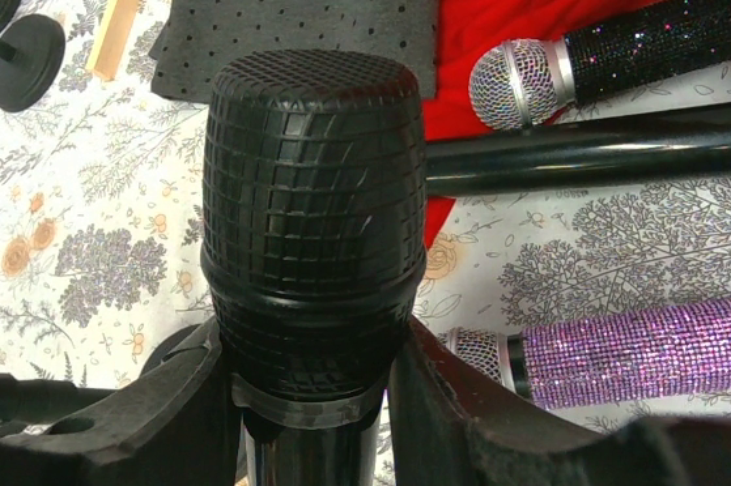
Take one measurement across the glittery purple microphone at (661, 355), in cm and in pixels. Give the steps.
Actual span ≈ 3.8 cm
Edge pixels: (656, 308), (666, 395)
Apparent span = √((666 - 656)² + (395 - 308)²) = 88 px
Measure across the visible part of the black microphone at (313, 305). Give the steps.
Actual span ≈ 3.8 cm
Edge pixels: (213, 305), (412, 305)
Apparent span = 412 - 213 = 199 px
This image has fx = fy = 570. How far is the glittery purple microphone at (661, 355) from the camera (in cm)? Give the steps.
Distance from the camera = focal length · actual span / apparent span = 570 · 3.8 / 88 = 24.6 cm
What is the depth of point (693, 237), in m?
0.283
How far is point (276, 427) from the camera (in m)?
0.119
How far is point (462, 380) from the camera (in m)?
0.094
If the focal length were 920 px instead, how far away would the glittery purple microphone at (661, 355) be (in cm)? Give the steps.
Distance from the camera = focal length · actual span / apparent span = 920 · 3.8 / 88 = 39.7 cm
